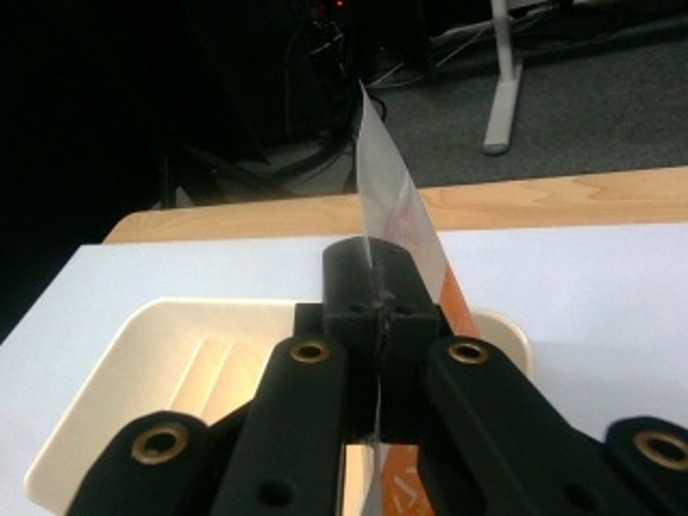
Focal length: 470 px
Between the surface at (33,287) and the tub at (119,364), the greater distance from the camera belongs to the surface at (33,287).
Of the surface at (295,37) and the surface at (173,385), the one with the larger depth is the surface at (295,37).
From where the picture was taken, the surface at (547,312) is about 30.5 cm away.
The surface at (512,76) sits 157.9 cm from the camera.
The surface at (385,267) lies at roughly 9.6 cm from the camera.
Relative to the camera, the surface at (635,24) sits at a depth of 162.2 cm.
